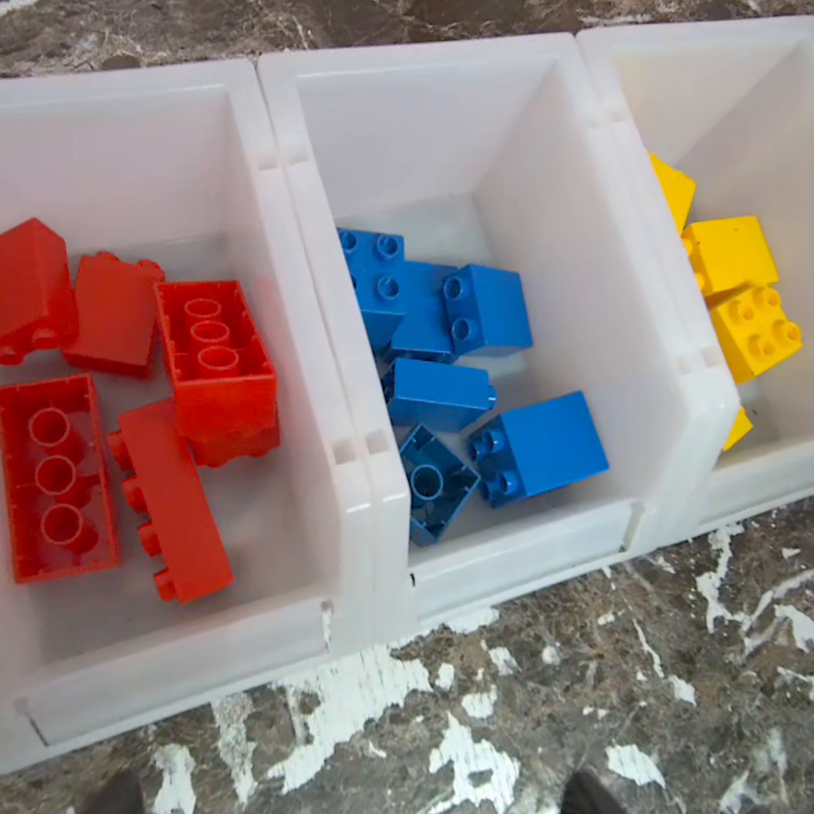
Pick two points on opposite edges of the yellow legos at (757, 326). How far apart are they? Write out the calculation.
Actual size ≈ 3.6 cm
Edge pixels: (744, 289), (772, 369)
Size in pixels = √((772 - 744)² + (369 - 289)²) = 85 px
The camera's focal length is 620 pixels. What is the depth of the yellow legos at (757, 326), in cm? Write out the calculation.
Depth = focal length · actual size / size in pixels = 620 · 3.6 / 85 = 26.3 cm
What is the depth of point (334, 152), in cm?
23.6
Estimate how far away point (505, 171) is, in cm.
26.9
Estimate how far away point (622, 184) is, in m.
0.217
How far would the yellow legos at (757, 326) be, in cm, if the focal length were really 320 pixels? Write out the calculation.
Depth = focal length · actual size / size in pixels = 320 · 3.6 / 85 = 13.6 cm
